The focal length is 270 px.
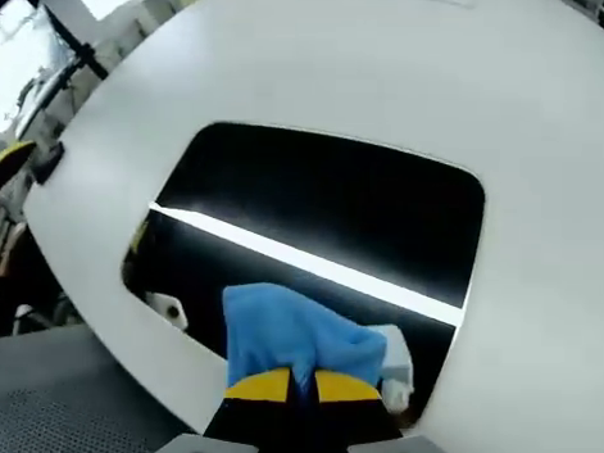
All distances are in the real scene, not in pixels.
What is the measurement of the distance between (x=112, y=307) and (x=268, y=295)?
0.498 ft

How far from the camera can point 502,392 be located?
0.307ft

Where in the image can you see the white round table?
[557,128]

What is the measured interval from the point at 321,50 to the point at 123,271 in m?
0.281

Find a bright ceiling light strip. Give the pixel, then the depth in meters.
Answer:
(300,263), 0.147 meters

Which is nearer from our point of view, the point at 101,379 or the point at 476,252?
the point at 476,252

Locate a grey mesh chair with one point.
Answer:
(57, 436)

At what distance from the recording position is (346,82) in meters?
0.210

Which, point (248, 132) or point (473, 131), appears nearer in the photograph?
point (473, 131)

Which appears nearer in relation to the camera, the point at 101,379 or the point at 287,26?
the point at 101,379

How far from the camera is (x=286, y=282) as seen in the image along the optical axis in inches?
5.68

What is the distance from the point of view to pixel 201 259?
16.4 cm

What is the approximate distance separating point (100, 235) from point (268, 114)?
19.6cm

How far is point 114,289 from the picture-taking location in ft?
0.589

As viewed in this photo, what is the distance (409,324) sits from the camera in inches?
4.70

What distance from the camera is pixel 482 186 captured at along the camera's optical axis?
13.8 centimetres

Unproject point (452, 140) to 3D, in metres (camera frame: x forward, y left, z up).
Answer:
(0.163, -0.105, 0.062)

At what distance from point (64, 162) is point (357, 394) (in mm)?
539

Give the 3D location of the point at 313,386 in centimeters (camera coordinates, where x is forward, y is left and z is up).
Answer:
(9.1, -0.5, -6.1)

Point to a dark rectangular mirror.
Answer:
(339, 212)

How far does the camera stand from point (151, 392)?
13.7 centimetres

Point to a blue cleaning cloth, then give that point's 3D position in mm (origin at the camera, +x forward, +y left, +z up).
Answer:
[294,334], at (108, 3, -45)
